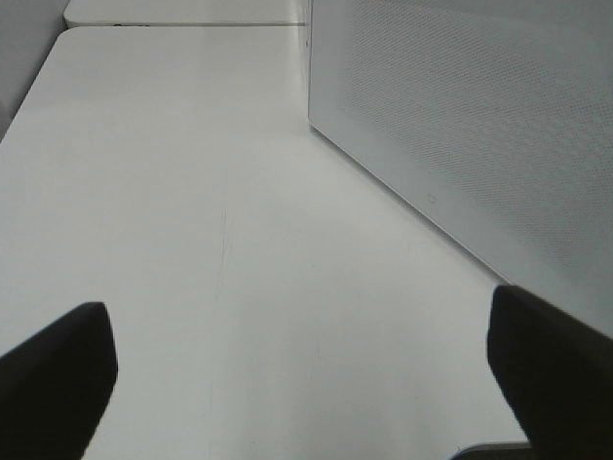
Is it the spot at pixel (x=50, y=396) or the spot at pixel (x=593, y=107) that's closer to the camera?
The spot at pixel (x=50, y=396).
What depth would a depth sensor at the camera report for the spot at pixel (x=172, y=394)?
364 millimeters.
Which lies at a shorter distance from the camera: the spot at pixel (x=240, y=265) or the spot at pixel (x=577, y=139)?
The spot at pixel (x=577, y=139).
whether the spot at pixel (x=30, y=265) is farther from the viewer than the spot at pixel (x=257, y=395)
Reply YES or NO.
YES.
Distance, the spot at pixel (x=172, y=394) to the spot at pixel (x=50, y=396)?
289 millimeters.
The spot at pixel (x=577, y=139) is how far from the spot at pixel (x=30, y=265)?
437 millimeters.
